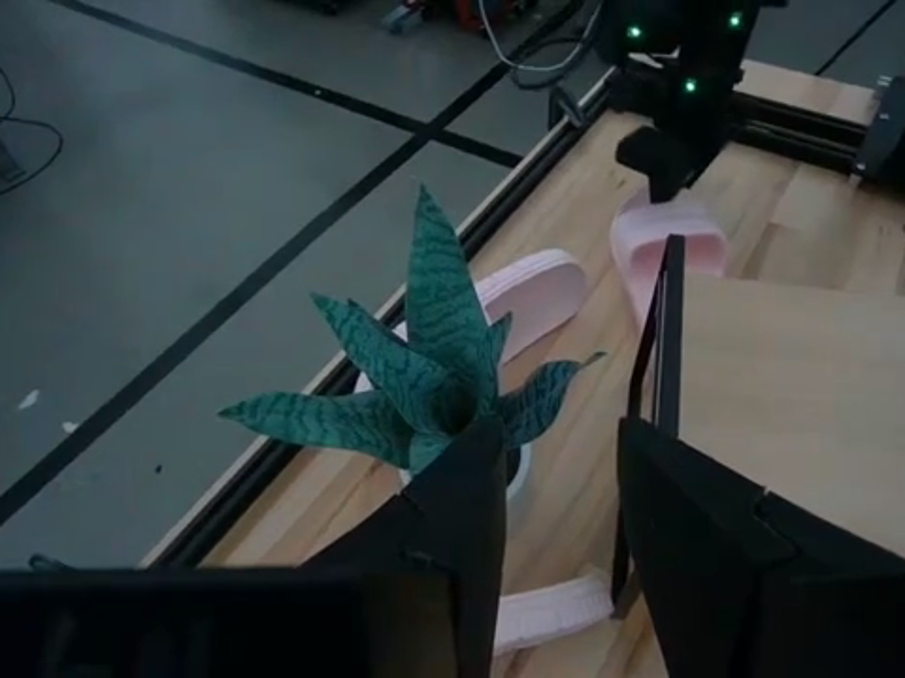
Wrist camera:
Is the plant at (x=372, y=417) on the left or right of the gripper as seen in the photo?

Pretty sure it's left.

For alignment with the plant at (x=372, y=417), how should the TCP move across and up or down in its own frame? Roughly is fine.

It's 0.09 m left and 0.11 m down.

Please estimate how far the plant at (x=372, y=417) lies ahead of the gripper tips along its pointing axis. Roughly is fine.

Looks like 0.23 m.

